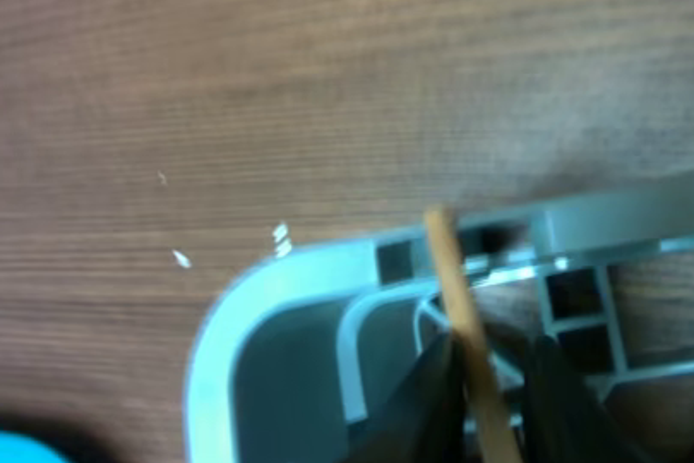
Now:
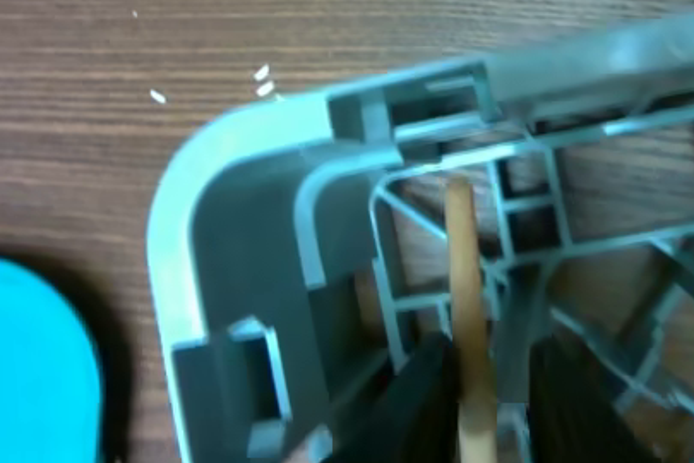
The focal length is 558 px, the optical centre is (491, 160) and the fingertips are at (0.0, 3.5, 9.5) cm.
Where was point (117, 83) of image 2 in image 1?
[145, 243]
